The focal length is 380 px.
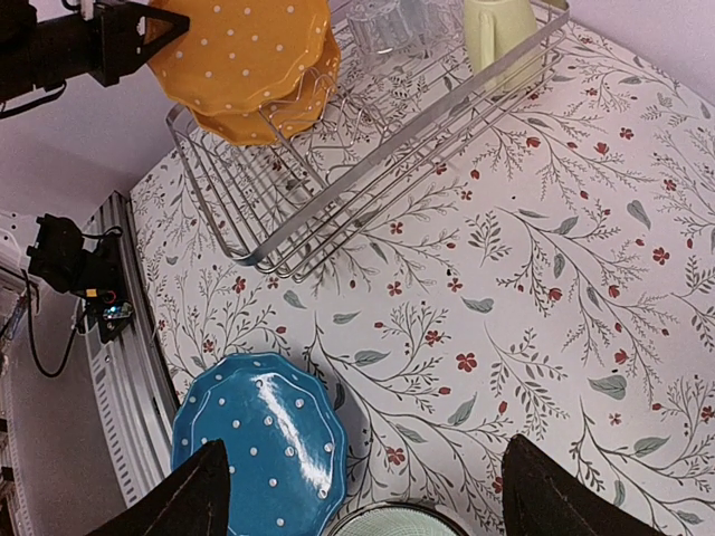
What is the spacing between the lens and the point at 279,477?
0.970 feet

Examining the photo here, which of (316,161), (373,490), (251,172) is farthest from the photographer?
(251,172)

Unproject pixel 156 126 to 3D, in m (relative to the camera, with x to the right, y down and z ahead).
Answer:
(-0.364, -0.251, 0.590)

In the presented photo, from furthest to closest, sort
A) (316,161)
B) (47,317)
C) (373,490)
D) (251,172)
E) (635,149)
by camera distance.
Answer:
(47,317) > (251,172) > (316,161) > (635,149) > (373,490)

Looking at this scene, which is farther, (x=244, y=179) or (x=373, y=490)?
(x=244, y=179)

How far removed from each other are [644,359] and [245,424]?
0.354 meters

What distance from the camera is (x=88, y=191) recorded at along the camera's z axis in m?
0.599

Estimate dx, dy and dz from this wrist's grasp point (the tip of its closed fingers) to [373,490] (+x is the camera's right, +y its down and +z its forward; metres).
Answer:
(0.011, 0.131, 0.181)

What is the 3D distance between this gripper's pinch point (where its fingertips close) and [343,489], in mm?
207

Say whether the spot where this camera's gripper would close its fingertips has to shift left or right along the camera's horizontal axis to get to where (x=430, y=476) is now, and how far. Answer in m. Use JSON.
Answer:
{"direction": "right", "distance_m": 0.055}

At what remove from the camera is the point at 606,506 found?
5.3 cm

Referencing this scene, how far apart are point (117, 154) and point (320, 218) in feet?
1.520

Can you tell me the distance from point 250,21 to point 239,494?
461 millimetres

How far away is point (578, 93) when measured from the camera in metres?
0.356

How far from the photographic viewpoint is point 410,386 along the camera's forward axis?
30.2cm

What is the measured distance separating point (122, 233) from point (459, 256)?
0.525 meters

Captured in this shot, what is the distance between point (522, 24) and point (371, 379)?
0.355 meters

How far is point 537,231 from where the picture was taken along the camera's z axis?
12.39 inches

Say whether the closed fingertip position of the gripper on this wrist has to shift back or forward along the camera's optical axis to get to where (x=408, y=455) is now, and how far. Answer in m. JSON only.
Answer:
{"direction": "forward", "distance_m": 0.186}

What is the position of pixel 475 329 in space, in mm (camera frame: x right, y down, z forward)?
(96, 53, 302)

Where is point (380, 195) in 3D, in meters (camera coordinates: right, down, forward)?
(0.022, -0.072, 0.389)

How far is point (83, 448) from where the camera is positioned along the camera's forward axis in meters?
0.403

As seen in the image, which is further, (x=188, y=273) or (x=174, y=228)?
(x=174, y=228)

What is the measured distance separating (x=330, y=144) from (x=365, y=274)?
0.608 ft

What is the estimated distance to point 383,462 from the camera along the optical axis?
283 millimetres

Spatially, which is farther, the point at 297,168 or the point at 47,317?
the point at 47,317

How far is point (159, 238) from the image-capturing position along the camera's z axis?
504 mm
